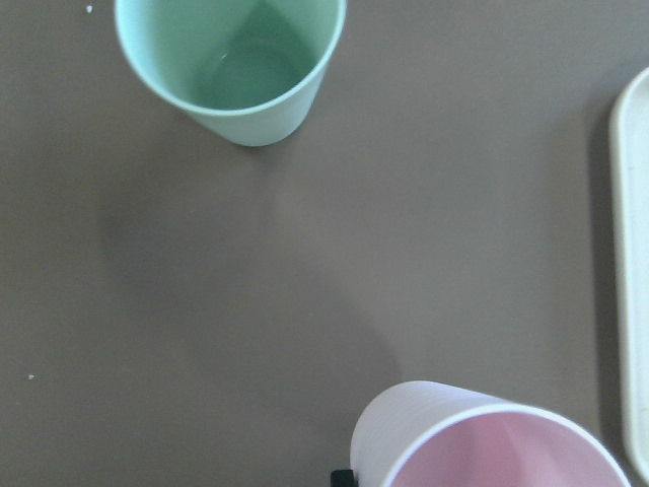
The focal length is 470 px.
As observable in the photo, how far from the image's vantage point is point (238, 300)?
239 millimetres

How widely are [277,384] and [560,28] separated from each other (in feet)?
0.777

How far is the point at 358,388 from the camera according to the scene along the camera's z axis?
23.9cm

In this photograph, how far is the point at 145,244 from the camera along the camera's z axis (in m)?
0.239

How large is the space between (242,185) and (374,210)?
0.069 meters

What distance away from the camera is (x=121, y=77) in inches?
9.53

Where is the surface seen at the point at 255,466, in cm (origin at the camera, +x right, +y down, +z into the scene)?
(-3.5, 11.0, 23.6)

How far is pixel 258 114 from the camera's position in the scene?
6.90 inches

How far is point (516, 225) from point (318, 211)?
10.2 cm

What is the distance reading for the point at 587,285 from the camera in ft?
0.798

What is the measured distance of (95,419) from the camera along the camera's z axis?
0.772ft

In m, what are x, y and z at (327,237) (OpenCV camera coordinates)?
(0.001, -0.004, 0.241)

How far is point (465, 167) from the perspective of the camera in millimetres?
244

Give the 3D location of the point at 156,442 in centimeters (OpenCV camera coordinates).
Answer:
(-8.4, 9.8, 23.6)

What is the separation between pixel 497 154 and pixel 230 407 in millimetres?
188

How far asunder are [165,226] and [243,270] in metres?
0.045

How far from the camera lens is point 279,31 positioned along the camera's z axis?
0.235m

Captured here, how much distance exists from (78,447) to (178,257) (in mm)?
107
